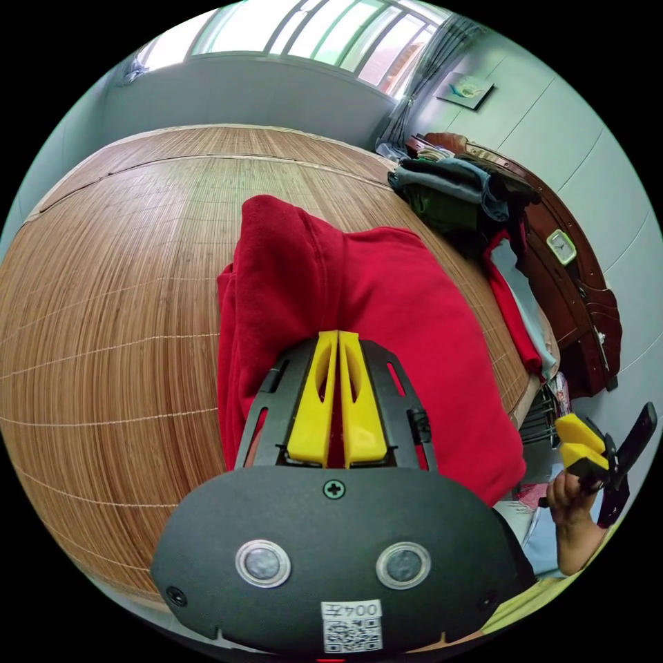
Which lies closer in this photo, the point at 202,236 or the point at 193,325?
the point at 193,325

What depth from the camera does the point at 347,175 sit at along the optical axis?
55.3cm

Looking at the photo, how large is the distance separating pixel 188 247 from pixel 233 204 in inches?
5.38

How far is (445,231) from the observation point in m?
0.616

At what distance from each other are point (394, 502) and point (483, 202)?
92.4 centimetres

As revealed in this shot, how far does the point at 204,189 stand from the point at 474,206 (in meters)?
0.853

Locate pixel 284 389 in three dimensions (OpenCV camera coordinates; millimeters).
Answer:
(-21, 23, 83)

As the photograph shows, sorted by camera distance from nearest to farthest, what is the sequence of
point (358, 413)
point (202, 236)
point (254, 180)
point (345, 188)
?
point (358, 413), point (202, 236), point (254, 180), point (345, 188)

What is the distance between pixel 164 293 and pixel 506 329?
0.841 meters

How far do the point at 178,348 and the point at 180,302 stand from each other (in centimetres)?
5.5

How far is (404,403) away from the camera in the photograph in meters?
0.078

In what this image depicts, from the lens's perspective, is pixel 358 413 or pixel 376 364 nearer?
pixel 358 413

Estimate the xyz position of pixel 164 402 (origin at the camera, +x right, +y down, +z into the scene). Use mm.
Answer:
(-148, 57, 127)

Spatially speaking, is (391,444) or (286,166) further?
(286,166)

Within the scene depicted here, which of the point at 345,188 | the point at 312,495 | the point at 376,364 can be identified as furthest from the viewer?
the point at 345,188

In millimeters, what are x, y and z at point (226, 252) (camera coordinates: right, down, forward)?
(-144, -115, 226)

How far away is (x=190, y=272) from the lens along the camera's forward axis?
0.193m

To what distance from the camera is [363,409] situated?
0.077 meters

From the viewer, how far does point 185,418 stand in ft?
0.429

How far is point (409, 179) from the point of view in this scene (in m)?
0.520

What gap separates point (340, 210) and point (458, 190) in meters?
0.485

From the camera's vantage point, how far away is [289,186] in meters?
0.368

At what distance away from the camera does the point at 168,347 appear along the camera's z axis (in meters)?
0.149
